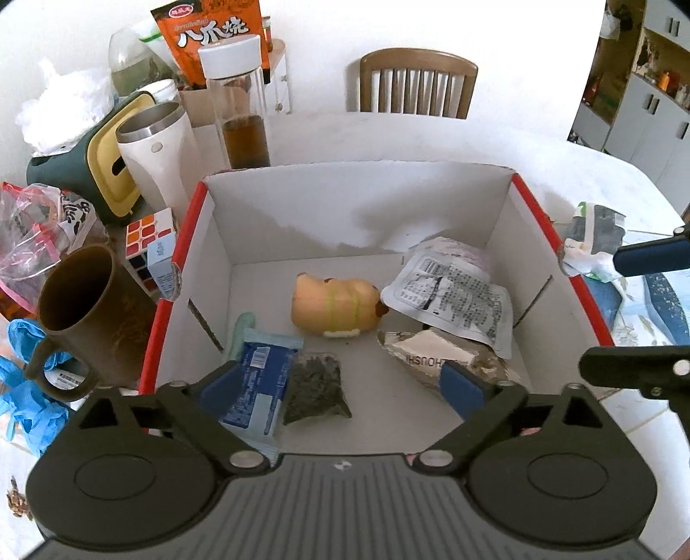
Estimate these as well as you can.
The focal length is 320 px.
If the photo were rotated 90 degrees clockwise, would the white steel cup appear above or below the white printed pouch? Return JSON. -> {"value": "above"}
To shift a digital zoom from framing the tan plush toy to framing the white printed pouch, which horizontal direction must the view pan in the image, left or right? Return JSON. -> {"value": "right"}
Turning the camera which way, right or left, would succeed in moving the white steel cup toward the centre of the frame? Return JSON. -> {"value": "left"}
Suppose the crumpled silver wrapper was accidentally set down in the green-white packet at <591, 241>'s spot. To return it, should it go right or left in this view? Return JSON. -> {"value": "left"}
